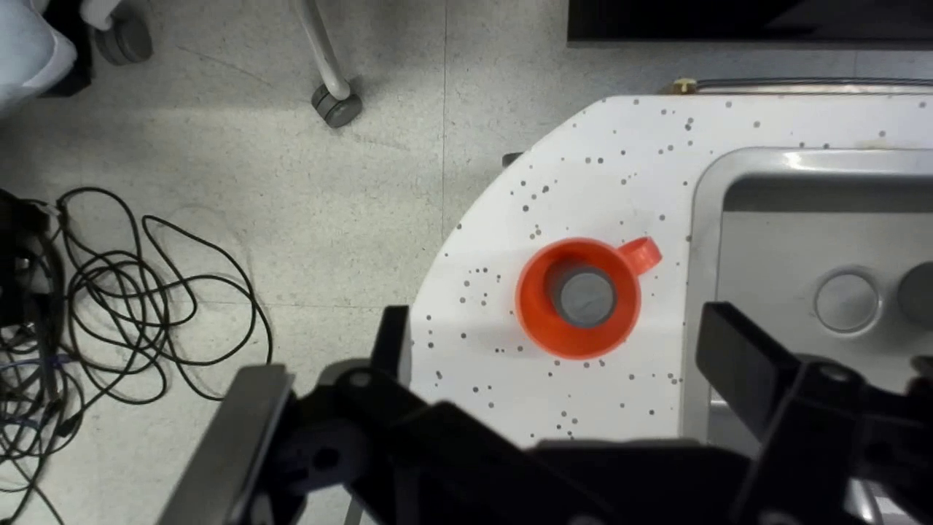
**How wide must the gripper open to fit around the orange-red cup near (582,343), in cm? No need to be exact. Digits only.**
6

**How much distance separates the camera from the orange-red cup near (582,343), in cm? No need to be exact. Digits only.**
27

